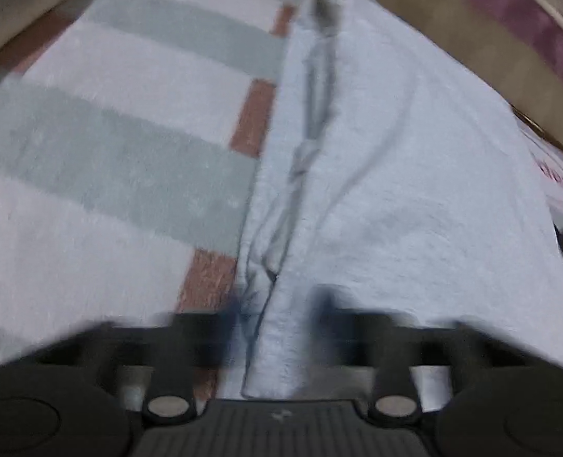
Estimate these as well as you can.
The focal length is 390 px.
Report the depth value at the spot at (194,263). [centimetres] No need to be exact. around 17 centimetres
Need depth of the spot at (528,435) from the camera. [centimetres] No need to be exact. around 5 centimetres
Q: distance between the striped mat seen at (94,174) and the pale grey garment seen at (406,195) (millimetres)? around 156 millimetres
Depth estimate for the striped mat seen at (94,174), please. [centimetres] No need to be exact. around 17 centimetres
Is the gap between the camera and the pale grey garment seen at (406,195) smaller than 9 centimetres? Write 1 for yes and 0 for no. 0
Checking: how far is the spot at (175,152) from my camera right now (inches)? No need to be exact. around 8 inches
